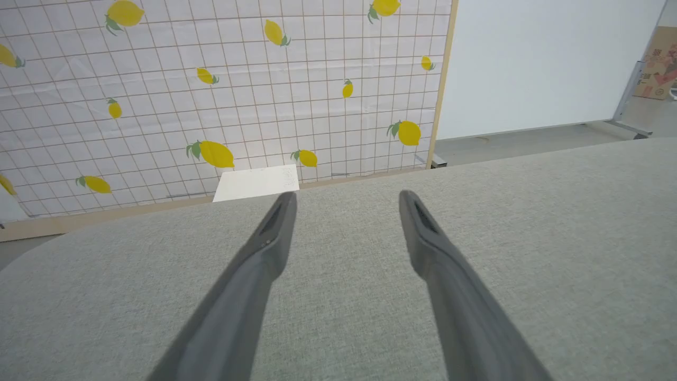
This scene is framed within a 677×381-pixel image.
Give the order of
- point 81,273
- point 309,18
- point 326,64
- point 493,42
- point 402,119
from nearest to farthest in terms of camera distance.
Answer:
point 81,273 < point 309,18 < point 326,64 < point 402,119 < point 493,42

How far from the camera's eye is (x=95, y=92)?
60.6 cm

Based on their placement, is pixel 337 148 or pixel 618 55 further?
pixel 618 55

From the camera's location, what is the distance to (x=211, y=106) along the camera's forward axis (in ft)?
2.242

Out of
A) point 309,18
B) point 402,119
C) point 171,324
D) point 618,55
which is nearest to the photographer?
point 171,324

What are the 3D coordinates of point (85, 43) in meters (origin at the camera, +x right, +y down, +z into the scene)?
(-0.563, -0.307, 0.552)

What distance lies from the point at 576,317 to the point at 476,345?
0.152 meters

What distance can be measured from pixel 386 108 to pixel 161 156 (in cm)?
66.6

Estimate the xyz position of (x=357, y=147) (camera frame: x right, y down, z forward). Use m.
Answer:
(0.066, -0.108, 0.836)

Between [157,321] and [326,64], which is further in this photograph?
[326,64]

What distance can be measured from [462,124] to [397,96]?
485 millimetres

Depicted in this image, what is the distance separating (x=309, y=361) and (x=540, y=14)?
1.326 m

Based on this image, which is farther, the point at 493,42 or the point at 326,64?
the point at 493,42

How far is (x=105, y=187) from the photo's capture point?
0.732 m

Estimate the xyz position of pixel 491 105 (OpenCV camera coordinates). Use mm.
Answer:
(653, -320, 1092)

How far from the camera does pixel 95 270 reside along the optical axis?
0.219 metres

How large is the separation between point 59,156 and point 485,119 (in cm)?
147.2

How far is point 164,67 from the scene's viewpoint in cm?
61.5

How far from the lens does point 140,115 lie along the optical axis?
655mm

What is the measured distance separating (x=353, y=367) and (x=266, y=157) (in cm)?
71.0

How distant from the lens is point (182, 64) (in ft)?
2.032

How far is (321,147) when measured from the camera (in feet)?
2.664

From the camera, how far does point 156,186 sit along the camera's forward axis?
76.3cm
